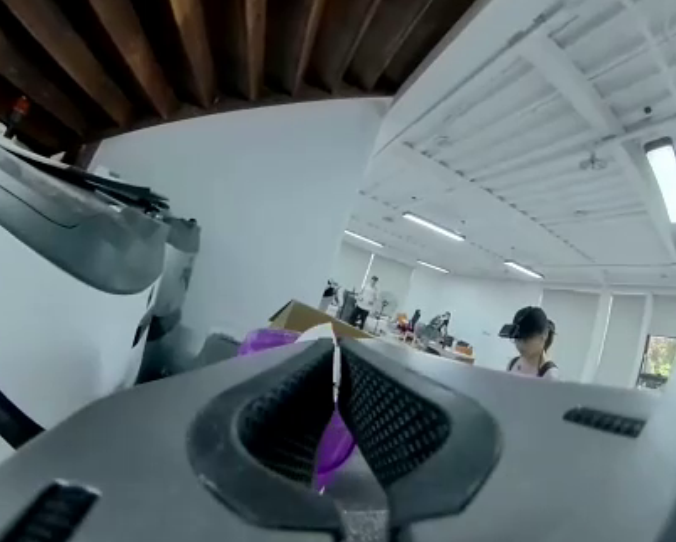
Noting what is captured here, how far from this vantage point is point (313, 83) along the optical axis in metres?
1.392

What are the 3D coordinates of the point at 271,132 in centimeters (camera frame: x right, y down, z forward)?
(-42.5, -86.6, 140.9)

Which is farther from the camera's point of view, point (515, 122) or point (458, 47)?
point (515, 122)

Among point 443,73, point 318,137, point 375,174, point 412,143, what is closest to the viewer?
point 443,73

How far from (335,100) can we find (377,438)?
1.884 metres

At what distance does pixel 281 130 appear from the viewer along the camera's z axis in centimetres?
142.7

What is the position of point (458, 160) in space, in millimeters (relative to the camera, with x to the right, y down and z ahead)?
(1283, -1108, 2350)

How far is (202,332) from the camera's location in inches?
56.58

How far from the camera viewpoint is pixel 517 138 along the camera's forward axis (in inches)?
67.01

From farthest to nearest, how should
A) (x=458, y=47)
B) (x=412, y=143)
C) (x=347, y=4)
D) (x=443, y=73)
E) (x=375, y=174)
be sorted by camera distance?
1. (x=375, y=174)
2. (x=412, y=143)
3. (x=443, y=73)
4. (x=458, y=47)
5. (x=347, y=4)

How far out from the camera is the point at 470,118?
5.551ft

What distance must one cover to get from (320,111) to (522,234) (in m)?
3.590

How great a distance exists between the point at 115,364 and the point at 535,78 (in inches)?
89.10

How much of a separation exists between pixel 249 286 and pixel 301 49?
1366 mm

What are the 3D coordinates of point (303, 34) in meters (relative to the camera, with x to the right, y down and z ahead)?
(-0.158, -1.088, 0.854)

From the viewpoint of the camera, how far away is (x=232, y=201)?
55.27 inches

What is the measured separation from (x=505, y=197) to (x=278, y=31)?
301.1cm

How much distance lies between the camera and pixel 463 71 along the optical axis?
106.9 cm

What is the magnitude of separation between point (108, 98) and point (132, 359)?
55.28 inches

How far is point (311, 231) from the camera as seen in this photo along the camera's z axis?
5.238 ft

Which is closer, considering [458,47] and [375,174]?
[458,47]

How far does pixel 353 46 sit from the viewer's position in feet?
3.328

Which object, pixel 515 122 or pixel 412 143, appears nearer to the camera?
pixel 515 122
